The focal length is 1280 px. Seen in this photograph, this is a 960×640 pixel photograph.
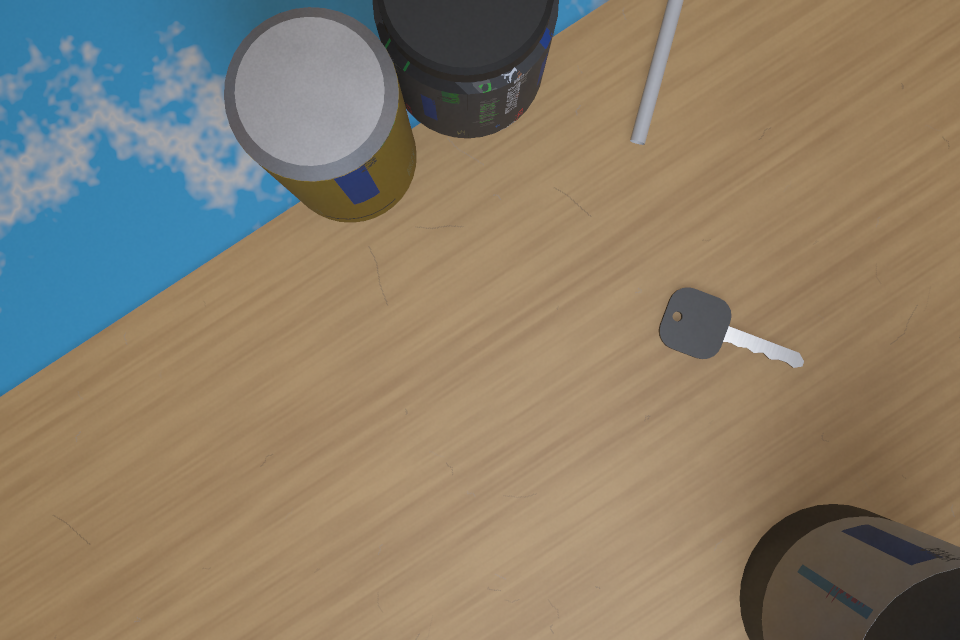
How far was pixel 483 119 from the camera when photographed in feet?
1.559

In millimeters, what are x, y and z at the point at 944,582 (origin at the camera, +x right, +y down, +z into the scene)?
(129, 73, 357)

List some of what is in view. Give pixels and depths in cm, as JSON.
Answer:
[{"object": "can", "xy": [323, 112], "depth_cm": 38.5}]

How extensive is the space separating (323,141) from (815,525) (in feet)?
0.779

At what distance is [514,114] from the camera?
1.625 ft

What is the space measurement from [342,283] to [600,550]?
149 mm

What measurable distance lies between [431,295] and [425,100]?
9.3 cm

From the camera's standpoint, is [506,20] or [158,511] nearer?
[506,20]

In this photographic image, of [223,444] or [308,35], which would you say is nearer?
[308,35]

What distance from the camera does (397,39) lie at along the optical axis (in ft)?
1.335

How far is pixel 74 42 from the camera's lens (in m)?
0.522

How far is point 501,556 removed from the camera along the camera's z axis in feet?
1.692

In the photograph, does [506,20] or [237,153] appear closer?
[506,20]

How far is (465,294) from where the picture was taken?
51.8 centimetres

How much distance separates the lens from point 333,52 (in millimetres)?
386

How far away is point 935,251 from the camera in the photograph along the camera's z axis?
520mm

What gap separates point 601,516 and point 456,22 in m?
0.213

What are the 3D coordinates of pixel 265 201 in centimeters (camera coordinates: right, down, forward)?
(-8.7, -4.8, 52.1)
